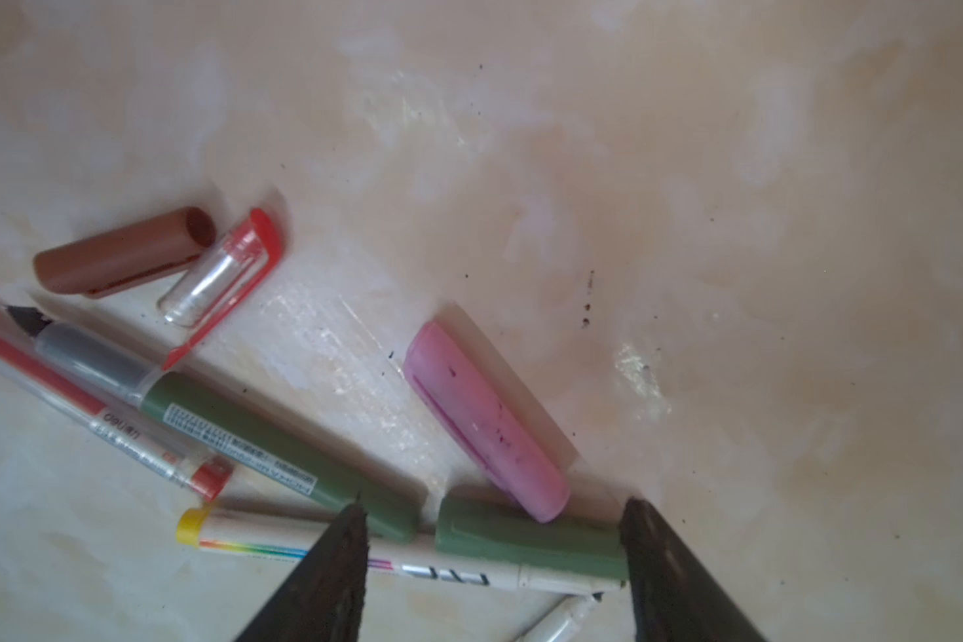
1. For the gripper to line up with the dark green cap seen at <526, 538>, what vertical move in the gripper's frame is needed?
Down: 1.1 inches.
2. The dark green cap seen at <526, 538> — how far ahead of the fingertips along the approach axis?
0.6 inches.
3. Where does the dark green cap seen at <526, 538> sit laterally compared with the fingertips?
Right: 0.4 inches.
